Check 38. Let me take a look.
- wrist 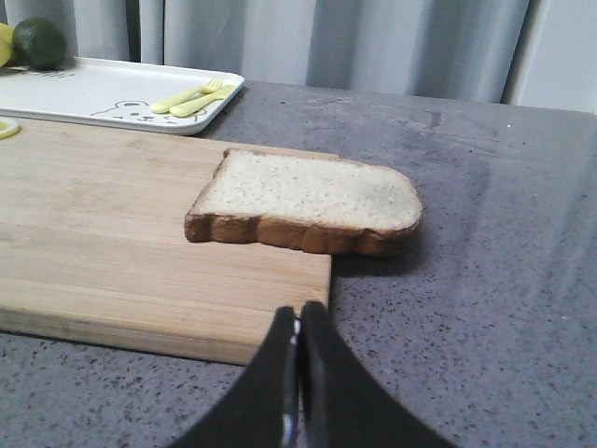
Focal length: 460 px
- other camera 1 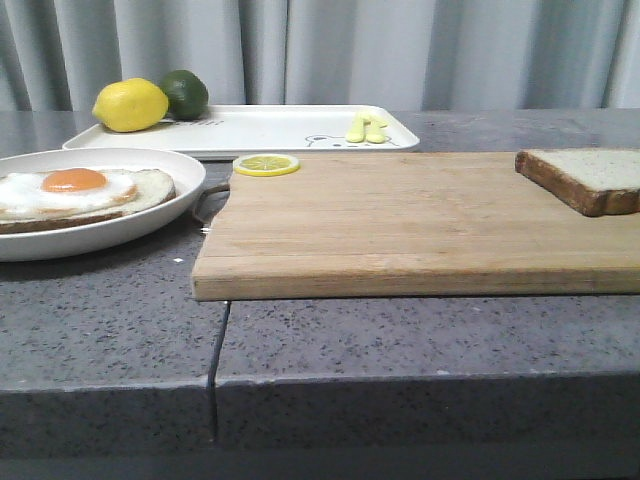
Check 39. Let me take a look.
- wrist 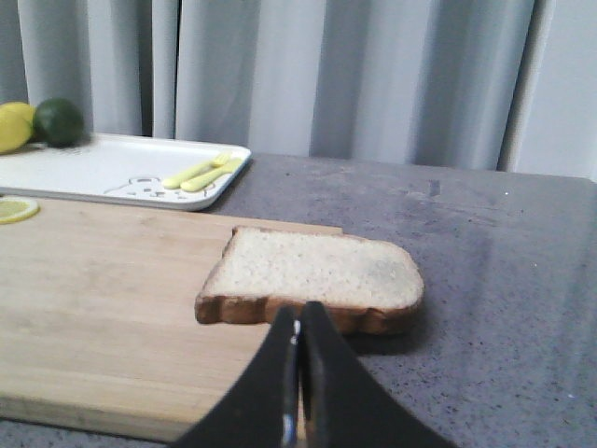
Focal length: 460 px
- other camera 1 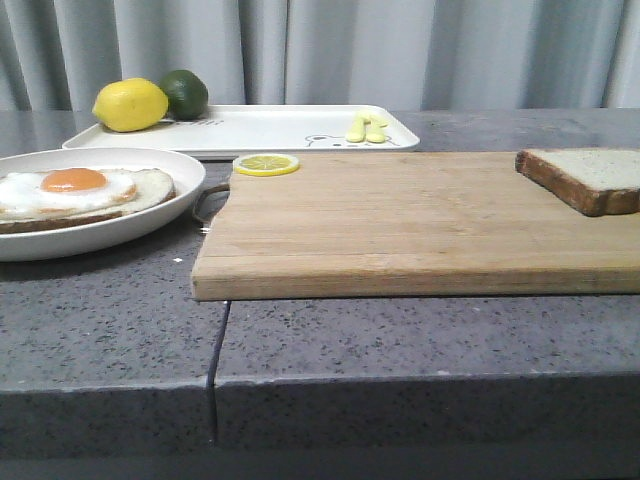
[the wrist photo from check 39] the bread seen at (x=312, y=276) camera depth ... 302 mm.
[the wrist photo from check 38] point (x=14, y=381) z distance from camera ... 190 mm.
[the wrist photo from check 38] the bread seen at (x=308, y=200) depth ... 286 mm.
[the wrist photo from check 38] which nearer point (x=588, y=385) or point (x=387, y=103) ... Point (x=588, y=385).
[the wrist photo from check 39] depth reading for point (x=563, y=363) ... 283 mm.
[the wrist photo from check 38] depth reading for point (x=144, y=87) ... 611 mm.
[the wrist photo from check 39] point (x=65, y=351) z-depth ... 243 mm.
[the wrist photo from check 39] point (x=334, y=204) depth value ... 535 mm.
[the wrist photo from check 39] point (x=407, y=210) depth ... 531 mm.
